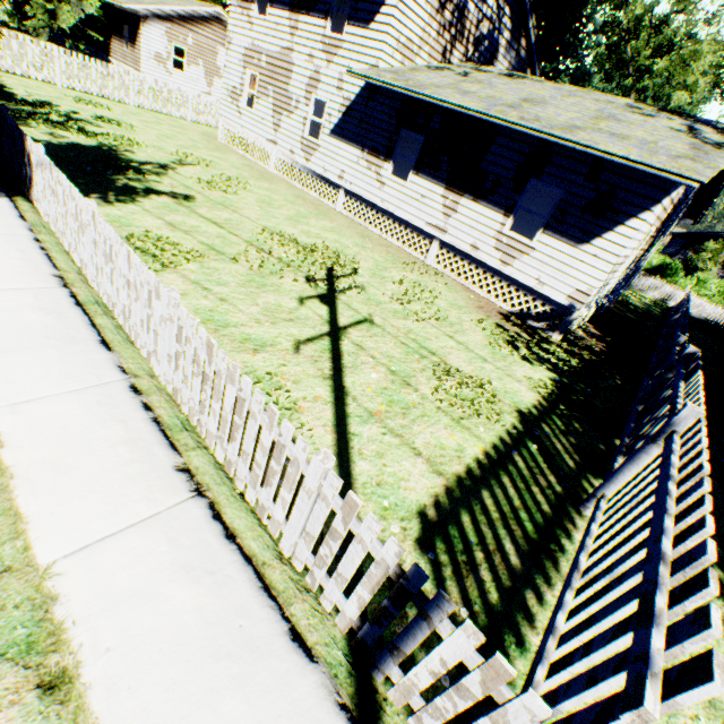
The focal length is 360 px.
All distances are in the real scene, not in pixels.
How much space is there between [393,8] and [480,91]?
4103mm

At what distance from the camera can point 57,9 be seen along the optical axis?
24922mm

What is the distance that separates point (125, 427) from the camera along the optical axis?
12.0 ft

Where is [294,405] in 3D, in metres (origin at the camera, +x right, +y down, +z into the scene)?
(-0.89, 0.58, 4.80)

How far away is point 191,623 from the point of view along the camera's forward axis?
2.57 meters

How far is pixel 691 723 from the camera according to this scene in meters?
3.22

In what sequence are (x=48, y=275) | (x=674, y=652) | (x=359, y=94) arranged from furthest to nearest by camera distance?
(x=359, y=94) → (x=48, y=275) → (x=674, y=652)

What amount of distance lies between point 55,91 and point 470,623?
81.9 ft

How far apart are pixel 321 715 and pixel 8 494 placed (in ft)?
9.38

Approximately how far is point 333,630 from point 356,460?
183 centimetres

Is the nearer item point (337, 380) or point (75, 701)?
point (75, 701)

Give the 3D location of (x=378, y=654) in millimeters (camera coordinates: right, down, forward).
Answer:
(120, 2144, 2654)

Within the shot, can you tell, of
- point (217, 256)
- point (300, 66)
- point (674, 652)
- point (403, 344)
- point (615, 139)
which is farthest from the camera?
point (300, 66)

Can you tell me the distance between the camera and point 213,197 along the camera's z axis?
1127 cm

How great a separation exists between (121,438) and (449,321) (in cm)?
752

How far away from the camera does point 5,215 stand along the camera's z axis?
6207 millimetres

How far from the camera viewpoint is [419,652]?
298cm

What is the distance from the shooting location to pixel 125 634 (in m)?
2.41

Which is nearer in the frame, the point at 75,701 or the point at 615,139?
the point at 75,701

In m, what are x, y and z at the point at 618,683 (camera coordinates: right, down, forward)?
(1.43, 1.80, 2.03)

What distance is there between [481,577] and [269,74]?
66.7 feet

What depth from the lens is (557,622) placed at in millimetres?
3096

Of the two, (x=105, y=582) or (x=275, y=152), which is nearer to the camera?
(x=105, y=582)
